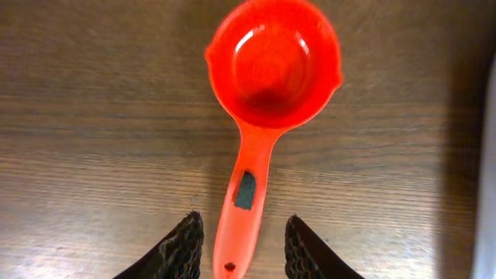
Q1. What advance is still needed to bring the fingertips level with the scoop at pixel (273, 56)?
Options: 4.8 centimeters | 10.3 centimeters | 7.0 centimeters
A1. 7.0 centimeters

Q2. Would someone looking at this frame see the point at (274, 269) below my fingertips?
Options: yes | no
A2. yes

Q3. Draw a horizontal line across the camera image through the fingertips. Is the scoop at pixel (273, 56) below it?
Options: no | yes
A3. no

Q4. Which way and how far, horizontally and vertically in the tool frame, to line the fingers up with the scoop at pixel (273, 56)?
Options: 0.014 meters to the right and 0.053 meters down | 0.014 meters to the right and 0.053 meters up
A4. 0.014 meters to the right and 0.053 meters up

